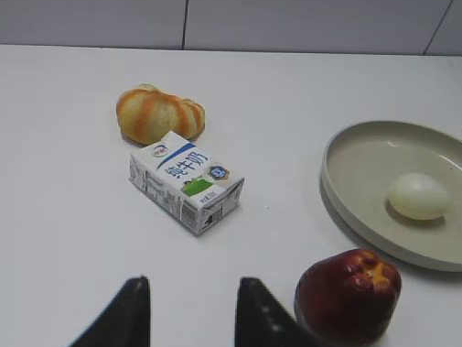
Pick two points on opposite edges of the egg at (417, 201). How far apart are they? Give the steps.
True span ≈ 4.2 cm
Opposite edges: (413, 217), (426, 176)
Span in the image = sqrt((426 - 413)^2 + (217 - 176)^2) = 43 px
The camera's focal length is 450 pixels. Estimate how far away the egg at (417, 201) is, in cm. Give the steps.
Depth = focal length * true span / span in the image = 450 * 4.2 / 43 = 44.0 cm
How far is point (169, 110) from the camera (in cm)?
49.1
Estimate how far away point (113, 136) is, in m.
0.526
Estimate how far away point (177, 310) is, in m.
0.369
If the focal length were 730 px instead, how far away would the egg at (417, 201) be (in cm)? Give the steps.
Depth = focal length * true span / span in the image = 730 * 4.2 / 43 = 71.3 cm
